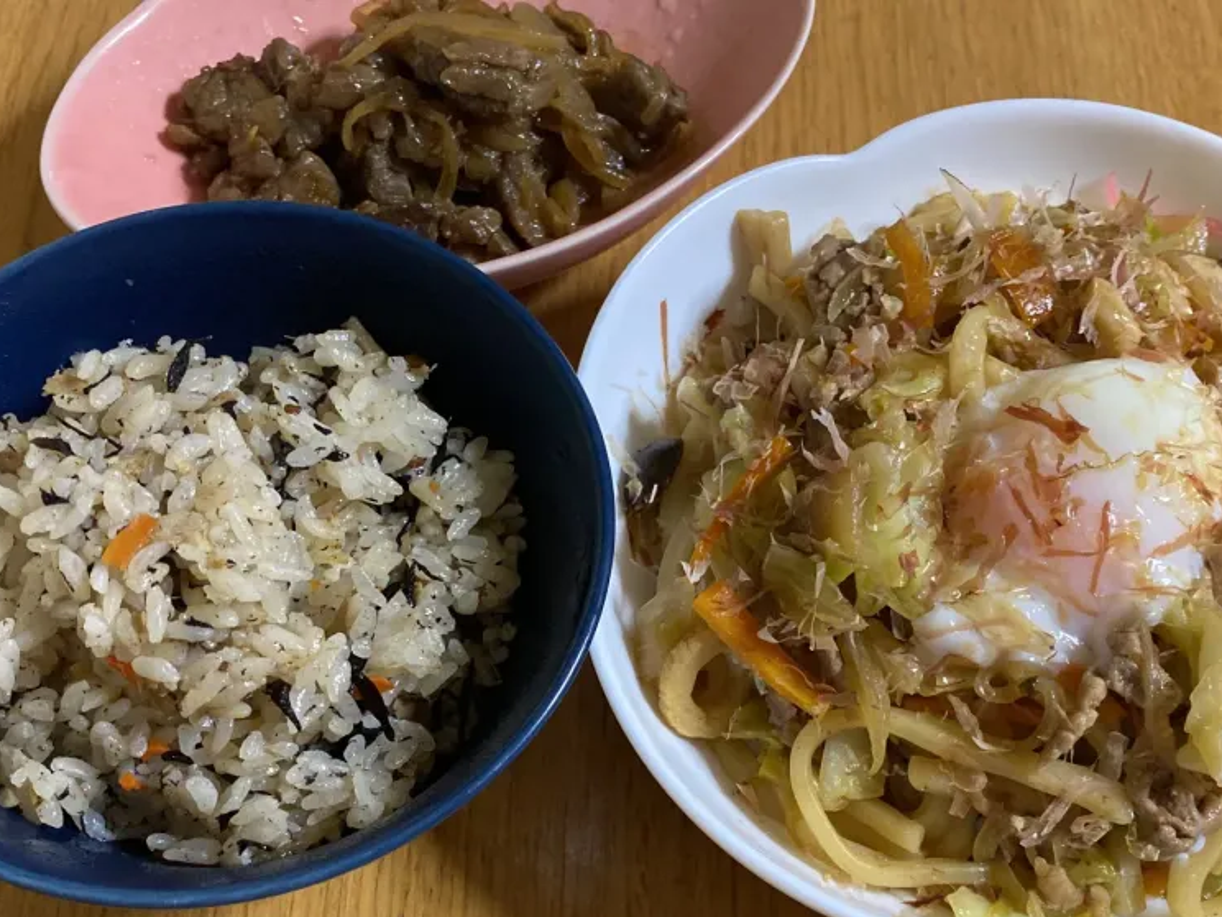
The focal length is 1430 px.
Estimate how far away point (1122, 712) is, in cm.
23.1
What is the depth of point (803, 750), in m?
0.234
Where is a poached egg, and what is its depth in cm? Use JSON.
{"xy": [1073, 510], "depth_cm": 22.8}
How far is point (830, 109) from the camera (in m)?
0.316
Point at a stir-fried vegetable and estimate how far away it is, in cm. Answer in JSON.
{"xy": [759, 648], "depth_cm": 23.7}
